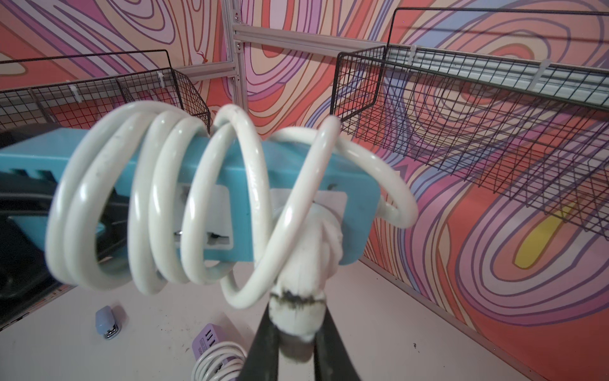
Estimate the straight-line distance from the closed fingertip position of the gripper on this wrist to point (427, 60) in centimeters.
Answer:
38.1

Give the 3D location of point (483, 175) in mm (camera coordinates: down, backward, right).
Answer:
(-24, -373, 333)

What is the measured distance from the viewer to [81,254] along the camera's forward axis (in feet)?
0.22

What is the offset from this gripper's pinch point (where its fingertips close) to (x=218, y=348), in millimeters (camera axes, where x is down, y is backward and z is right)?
(197, -264, -129)

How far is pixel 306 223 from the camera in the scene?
0.254ft

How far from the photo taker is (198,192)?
7.7cm

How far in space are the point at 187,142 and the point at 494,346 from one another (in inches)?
26.87

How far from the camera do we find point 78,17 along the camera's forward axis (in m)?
0.38

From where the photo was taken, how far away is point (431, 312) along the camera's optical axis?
48.9cm

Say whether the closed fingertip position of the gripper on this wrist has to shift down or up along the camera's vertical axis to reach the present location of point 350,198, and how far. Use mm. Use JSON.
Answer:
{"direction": "up", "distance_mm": 47}

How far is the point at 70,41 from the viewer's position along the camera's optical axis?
382 millimetres

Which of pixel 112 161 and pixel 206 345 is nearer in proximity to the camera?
pixel 112 161

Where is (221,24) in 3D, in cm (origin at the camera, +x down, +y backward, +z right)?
(-40.7, -56.2, -19.2)

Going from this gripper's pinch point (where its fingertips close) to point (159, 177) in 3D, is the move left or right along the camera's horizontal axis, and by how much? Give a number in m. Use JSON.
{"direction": "left", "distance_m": 0.047}

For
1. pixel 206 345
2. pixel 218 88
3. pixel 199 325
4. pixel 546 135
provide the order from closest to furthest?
pixel 546 135 < pixel 206 345 < pixel 199 325 < pixel 218 88

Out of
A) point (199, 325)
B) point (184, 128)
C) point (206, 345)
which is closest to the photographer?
point (184, 128)

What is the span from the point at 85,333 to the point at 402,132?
0.74m

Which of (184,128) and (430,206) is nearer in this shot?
(184,128)

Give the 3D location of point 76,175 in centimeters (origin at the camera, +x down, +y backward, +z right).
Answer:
(-0.4, -6.7, -6.8)

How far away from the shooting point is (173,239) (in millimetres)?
80

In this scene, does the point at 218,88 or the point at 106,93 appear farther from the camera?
the point at 218,88

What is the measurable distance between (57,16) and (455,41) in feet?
2.16

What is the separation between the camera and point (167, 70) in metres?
0.48

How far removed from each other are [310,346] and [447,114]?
17.03 inches

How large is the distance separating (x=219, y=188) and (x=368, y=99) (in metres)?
0.45

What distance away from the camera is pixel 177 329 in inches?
17.19

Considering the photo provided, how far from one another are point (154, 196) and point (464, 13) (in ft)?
1.49
